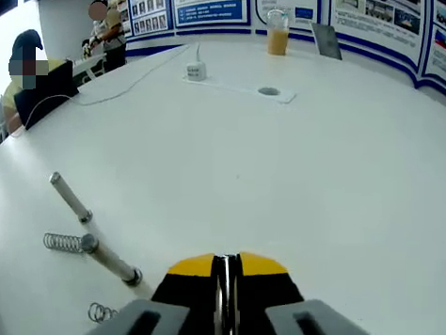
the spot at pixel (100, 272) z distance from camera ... 4.7 in.
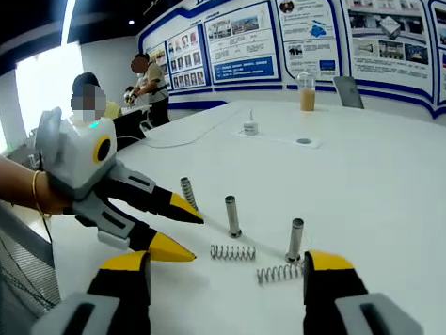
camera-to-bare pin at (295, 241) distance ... 6.9 in.
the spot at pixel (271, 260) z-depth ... 7.8 in.
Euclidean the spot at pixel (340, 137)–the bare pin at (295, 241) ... 17.1 in.
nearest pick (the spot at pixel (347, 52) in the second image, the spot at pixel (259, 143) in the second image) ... The spot at pixel (259, 143) in the second image.
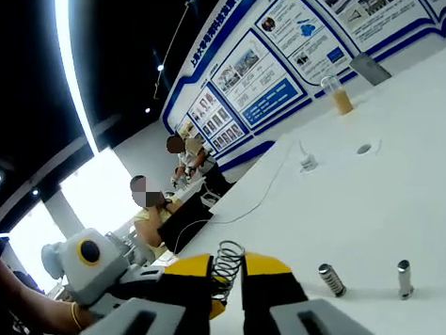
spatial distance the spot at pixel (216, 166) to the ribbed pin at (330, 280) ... 98.5 in.
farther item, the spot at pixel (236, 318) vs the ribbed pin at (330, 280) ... The spot at pixel (236, 318).
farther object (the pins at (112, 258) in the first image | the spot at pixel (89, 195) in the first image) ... The spot at pixel (89, 195) in the first image.
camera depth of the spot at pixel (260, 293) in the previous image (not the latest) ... 6.5 in.
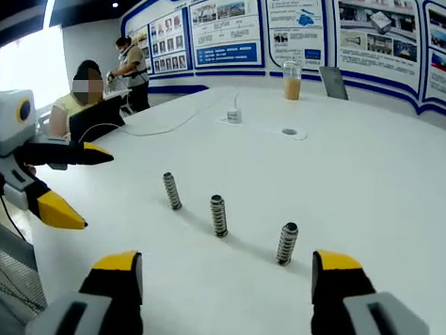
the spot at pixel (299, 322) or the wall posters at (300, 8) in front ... The spot at pixel (299, 322).
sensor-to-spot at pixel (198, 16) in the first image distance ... 78.4 in.
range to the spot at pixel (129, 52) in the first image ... 125.9 in.
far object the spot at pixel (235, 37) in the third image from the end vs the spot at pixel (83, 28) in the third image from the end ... The spot at pixel (83, 28) in the third image from the end.
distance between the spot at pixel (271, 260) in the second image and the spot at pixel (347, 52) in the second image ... 84.8 in.
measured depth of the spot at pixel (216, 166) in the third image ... 104.3 in.
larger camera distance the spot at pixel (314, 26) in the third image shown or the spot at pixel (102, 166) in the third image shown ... The spot at pixel (102, 166) in the third image shown.
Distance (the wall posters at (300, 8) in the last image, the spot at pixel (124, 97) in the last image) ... 89.0 in.
